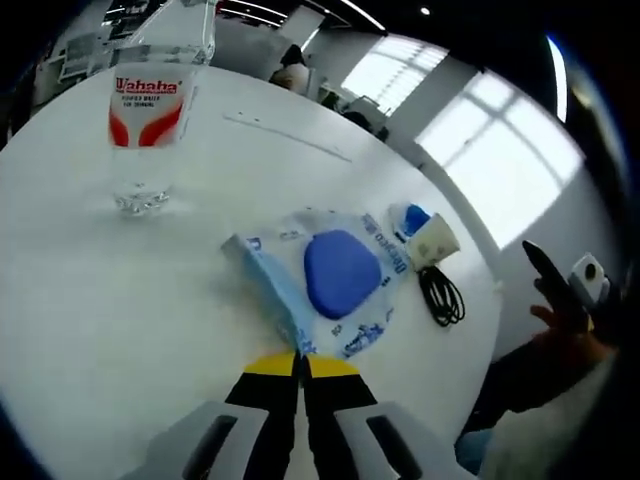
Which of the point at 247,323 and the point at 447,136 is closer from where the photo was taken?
the point at 247,323

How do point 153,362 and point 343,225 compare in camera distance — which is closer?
point 153,362

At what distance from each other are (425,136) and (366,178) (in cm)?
268.4

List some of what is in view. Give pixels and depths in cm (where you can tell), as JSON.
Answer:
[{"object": "coiled black cable", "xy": [440, 296]}, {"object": "water bottle", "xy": [150, 110]}, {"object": "white table", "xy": [91, 300]}, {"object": "paper cup", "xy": [431, 240], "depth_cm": 28.2}, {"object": "clear plastic packet", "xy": [336, 275]}]

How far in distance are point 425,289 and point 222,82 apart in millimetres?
623

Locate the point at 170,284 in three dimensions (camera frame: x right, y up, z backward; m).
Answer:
(-0.096, -0.024, -0.119)

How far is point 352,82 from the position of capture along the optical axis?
295.3 centimetres

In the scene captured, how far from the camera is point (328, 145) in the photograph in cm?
38.4

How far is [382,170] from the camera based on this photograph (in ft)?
1.560

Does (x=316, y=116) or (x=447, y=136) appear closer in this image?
(x=316, y=116)

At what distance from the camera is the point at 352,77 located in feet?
9.595

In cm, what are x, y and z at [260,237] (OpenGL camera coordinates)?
(-3.9, 0.9, -15.5)

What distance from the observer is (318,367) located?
8.8cm

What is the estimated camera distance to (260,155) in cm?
25.2

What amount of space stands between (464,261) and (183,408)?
0.656 m

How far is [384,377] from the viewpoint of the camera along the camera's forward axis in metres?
0.159

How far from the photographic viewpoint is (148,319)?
0.099m

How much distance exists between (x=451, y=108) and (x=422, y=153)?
0.811 m
